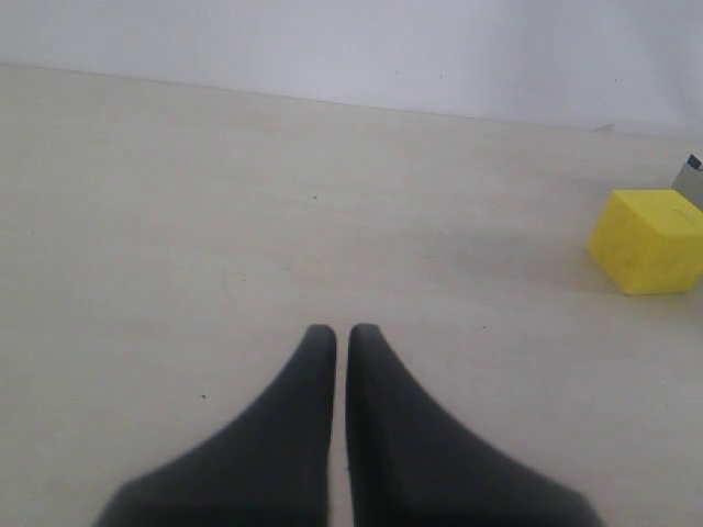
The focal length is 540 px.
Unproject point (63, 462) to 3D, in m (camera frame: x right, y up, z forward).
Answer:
(-0.140, -0.109, 0.267)

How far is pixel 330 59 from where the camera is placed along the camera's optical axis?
0.654 m

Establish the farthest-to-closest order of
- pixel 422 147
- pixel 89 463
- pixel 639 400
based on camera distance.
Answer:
pixel 422 147
pixel 639 400
pixel 89 463

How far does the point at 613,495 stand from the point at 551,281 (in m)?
0.179

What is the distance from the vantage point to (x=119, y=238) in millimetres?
412

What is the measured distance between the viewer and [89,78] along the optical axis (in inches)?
25.57

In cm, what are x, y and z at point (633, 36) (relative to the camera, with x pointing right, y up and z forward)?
(33.2, 23.7, 63.9)

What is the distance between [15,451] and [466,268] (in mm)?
315

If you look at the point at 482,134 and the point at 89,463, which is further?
the point at 482,134

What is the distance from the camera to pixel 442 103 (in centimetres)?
68.9

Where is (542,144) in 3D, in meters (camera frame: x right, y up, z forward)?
(0.231, 0.114, 0.652)

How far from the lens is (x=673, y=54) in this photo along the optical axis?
25.63 inches

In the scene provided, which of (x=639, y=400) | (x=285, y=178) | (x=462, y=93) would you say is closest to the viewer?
(x=639, y=400)

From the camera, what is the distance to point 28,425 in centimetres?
28.1

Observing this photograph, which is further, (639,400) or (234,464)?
(639,400)

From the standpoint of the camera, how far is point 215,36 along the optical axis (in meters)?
0.636

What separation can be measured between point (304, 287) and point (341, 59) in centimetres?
36.5

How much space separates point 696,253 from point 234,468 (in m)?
0.448

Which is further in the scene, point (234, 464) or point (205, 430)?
point (205, 430)

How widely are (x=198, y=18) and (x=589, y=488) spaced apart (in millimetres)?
592

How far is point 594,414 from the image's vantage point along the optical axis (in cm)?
32.6

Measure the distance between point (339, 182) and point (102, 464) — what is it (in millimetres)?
322

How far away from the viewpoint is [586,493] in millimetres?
284
